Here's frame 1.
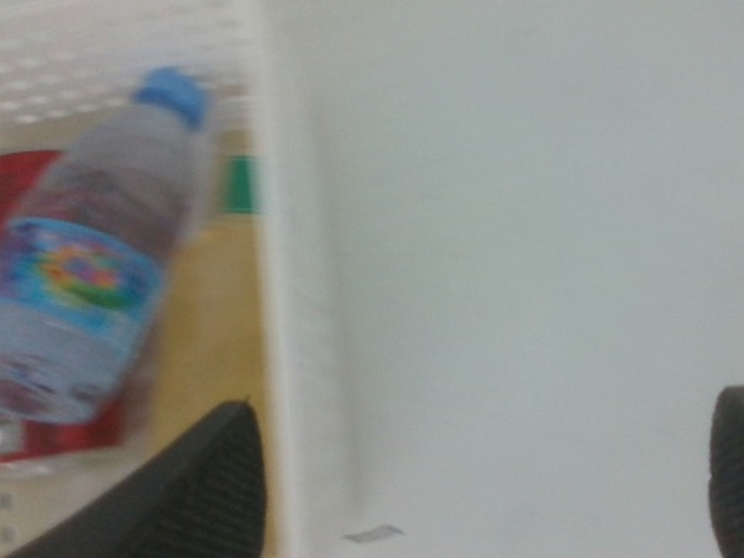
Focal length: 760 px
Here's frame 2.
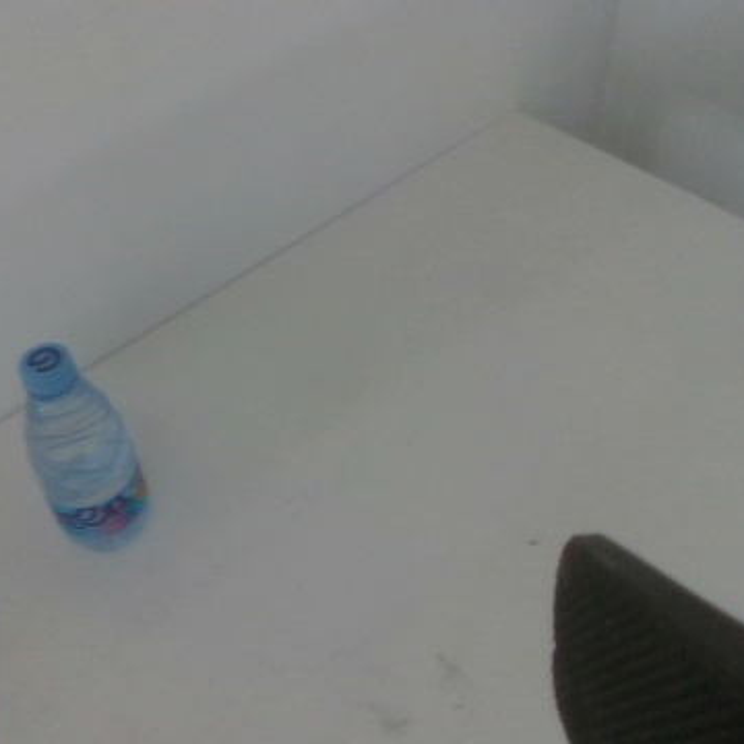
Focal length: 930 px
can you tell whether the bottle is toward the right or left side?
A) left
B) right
A)
